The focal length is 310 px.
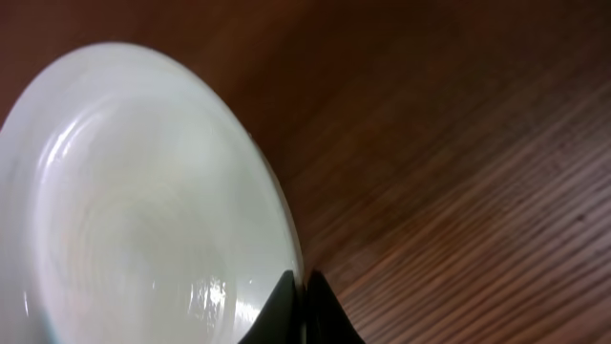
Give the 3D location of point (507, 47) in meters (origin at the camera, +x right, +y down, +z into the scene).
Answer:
(0.136, -0.082, 0.204)

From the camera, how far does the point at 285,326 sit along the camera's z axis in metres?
0.062

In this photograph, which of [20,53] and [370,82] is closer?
[370,82]

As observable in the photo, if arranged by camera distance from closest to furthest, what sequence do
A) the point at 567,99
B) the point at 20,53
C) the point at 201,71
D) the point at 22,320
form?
1. the point at 22,320
2. the point at 567,99
3. the point at 201,71
4. the point at 20,53

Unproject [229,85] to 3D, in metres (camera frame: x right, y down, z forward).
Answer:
(-0.059, -0.069, 0.251)

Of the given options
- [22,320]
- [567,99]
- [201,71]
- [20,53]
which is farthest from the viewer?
[20,53]

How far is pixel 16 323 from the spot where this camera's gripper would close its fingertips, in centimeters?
14.6

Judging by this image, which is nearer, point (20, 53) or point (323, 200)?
point (323, 200)

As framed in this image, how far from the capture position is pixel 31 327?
14.3 centimetres

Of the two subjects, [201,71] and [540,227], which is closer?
[540,227]

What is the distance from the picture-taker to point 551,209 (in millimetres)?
204

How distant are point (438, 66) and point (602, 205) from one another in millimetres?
138

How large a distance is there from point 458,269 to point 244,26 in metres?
0.245

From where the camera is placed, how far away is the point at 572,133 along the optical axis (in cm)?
19.8

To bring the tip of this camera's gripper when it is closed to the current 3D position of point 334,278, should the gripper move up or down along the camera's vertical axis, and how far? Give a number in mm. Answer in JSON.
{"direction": "down", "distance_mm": 49}

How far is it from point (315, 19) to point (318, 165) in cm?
11.0

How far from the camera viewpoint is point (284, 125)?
0.242 metres

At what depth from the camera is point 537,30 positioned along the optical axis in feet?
0.655

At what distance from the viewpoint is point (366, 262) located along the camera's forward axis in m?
0.235

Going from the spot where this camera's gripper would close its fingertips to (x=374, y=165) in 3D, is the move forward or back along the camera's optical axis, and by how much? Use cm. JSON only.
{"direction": "forward", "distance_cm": 13.4}

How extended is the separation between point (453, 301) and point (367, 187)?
10.2 centimetres

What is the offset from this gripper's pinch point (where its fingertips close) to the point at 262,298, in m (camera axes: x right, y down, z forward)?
(-0.014, 0.009, 0.011)

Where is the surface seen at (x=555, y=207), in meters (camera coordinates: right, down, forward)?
(0.167, 0.025, 0.203)

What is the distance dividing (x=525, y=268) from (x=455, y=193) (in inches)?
2.67

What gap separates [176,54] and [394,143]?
0.637 feet

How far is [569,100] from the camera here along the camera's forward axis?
0.647ft

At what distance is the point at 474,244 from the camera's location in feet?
0.709
